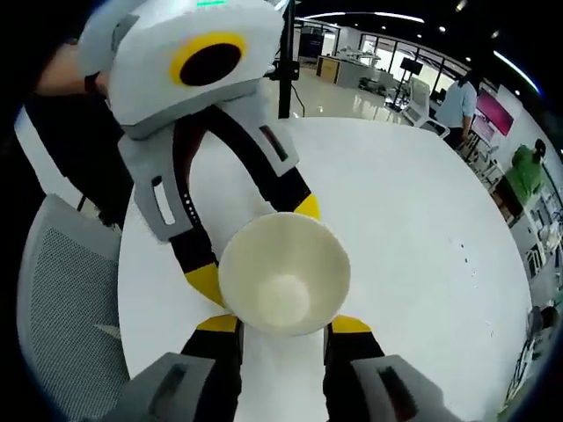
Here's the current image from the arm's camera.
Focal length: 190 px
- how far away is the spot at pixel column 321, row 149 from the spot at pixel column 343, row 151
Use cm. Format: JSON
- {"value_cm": 5.1}
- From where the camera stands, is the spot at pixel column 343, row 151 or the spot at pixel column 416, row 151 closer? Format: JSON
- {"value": "spot at pixel column 343, row 151"}
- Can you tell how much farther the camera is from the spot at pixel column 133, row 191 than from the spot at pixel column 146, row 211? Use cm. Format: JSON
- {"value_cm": 19.3}
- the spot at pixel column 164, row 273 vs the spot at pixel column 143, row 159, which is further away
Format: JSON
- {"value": "spot at pixel column 164, row 273"}
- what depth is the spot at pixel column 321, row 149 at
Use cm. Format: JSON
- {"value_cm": 36.6}
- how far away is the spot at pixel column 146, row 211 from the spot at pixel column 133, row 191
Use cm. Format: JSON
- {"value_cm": 30.1}
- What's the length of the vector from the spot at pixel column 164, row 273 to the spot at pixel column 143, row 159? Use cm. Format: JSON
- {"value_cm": 17.9}
